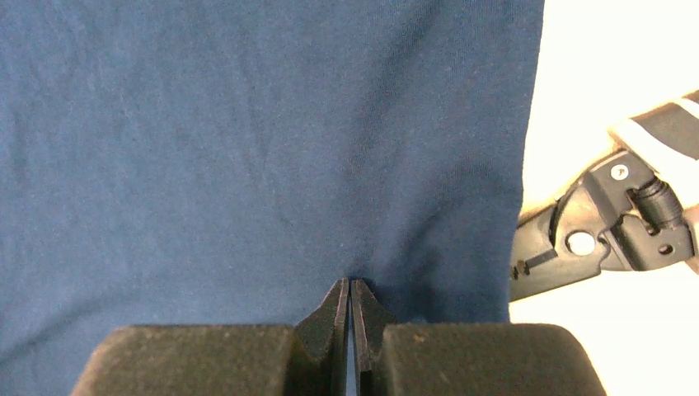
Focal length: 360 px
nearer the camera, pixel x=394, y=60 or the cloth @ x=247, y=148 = pixel x=394, y=60
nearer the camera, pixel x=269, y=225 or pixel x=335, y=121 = pixel x=335, y=121
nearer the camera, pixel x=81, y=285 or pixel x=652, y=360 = pixel x=652, y=360
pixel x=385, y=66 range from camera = 12.1 centimeters
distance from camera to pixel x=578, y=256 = 11.4 centimeters
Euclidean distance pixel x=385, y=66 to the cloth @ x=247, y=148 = 6.5 centimeters
